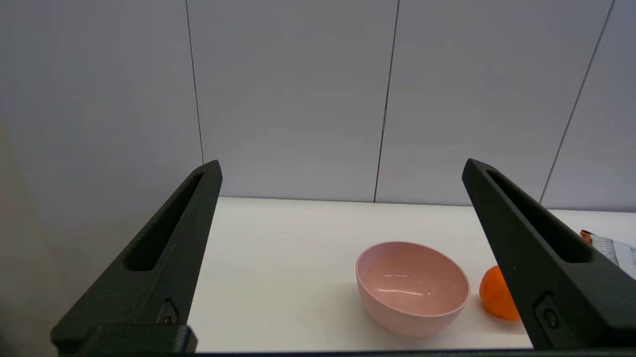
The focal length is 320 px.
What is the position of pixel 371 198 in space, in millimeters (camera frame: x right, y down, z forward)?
(117, 36, 768)

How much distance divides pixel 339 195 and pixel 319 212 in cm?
7.4

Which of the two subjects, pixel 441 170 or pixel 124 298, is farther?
pixel 441 170

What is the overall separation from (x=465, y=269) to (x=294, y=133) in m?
0.43

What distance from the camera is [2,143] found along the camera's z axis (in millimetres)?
688

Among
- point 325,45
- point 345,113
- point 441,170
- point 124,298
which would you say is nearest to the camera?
point 124,298

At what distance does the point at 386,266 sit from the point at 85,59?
2.229ft

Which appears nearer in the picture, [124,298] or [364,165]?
[124,298]

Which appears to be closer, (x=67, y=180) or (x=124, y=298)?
(x=124, y=298)

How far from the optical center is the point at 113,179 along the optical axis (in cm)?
73.5

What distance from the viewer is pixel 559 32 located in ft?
1.98

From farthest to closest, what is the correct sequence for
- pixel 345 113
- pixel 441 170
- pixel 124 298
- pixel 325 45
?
1. pixel 441 170
2. pixel 345 113
3. pixel 325 45
4. pixel 124 298

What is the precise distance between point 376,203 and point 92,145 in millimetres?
653

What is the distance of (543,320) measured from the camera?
7.9 centimetres

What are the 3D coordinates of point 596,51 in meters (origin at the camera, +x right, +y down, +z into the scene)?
(0.533, -0.256, 0.618)

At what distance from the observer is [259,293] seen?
1.594 ft

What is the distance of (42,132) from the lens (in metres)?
0.68

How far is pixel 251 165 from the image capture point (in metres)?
0.73

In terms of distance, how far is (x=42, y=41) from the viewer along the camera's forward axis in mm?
599

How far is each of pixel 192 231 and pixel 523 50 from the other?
2.394 feet

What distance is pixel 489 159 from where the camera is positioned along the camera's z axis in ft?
2.37

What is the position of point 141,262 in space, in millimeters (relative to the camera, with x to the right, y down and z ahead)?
(-45, 20, 78)

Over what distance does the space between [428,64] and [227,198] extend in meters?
0.53
